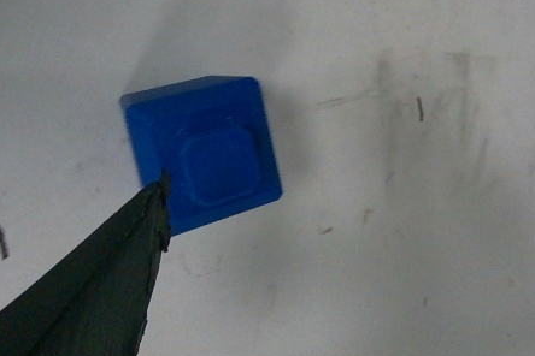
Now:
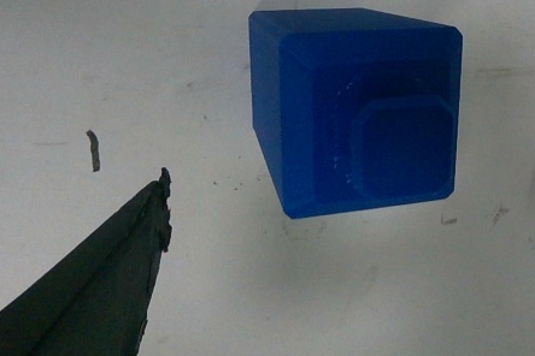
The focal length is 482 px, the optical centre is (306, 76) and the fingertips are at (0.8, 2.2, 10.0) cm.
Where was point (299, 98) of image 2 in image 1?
[147, 150]
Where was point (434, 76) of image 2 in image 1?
[241, 113]
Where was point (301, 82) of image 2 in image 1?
[145, 138]
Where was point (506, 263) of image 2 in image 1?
[384, 256]
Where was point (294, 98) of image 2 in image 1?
[144, 151]
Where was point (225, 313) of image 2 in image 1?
out of view
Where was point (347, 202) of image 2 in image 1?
[198, 215]
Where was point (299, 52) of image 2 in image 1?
[141, 119]
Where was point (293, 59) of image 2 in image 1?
[136, 122]
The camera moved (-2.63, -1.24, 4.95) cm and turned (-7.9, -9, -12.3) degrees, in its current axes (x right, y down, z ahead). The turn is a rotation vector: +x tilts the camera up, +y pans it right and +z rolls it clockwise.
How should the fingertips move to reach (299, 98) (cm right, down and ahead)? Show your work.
In image 1: (147, 150)
Lens distortion: small
Without the rotation = (147, 150) rotated by (7.9, 9, 12.3) degrees = (223, 56)
Shift in x = 223 - 299 = -76 px
Pixels from centre = 223 - 306 = -83 px
Depth = (focal length · move right - pixels from centre · move ahead) / shift = (482 · (-2.63) - (-83) · 4.95) / (-76) = (-1267.66 - (-410.85)) / (-76) = -856.81 / (-76) = 11.3 cm
Right of the camera = (x - centre x) · depth / focal length = (299 - 306) · 11.3 / 482 = -0.2 cm
Down from the camera = (y - centre y) · depth / focal length = (98 - 76) · 11.3 / 482 = 0.5 cm
From the fingertips = (right, down, depth) - fingertips = (-0.2, 0.5, 11.3) - (0.8, 2.2, 10.0) = (-1.0, -1.7, 1.3) cm
Between the fingers? no
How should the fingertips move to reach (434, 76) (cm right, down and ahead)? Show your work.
In image 1: (241, 113)
Lens distortion: small
Without the rotation = (241, 113) rotated by (7.9, 9, 12.3) degrees = (317, 40)
Shift in x = 317 - 434 = -117 px
Pixels from centre = 317 - 306 = 11 px
Depth = (focal length · move right - pixels from centre · move ahead) / shift = (482 · (-2.63) - 11 · 4.95) / (-117) = (-1267.66 - 54.45) / (-117) = -1322.11 / (-117) = 11.3 cm
Right of the camera = (x - centre x) · depth / focal length = (434 - 306) · 11.3 / 482 = 3.0 cm
Down from the camera = (y - centre y) · depth / focal length = (76 - 76) · 11.3 / 482 = 0.0 cm
From the fingertips = (right, down, depth) - fingertips = (3.0, 0.0, 11.3) - (0.8, 2.2, 10.0) = (2.2, -2.2, 1.3) cm
Between the fingers? no
